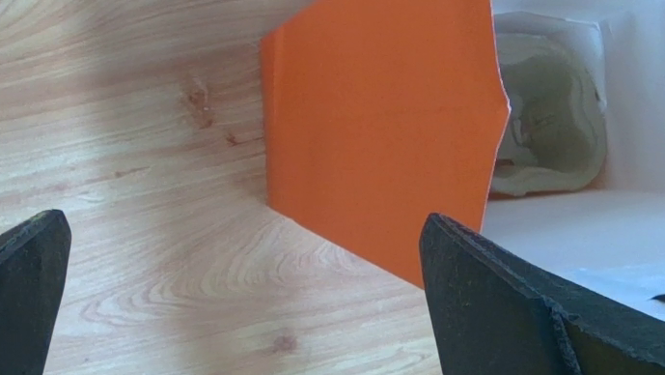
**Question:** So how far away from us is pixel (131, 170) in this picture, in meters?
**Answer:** Around 0.391 m.

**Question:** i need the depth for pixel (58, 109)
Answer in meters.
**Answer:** Around 0.375 m.

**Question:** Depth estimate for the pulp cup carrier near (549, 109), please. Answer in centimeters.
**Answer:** Around 44.1 cm.

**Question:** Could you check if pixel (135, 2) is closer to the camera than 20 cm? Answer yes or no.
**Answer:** No.

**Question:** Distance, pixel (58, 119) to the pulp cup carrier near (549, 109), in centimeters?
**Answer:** Around 32.4 cm.

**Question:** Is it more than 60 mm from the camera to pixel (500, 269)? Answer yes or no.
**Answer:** Yes.

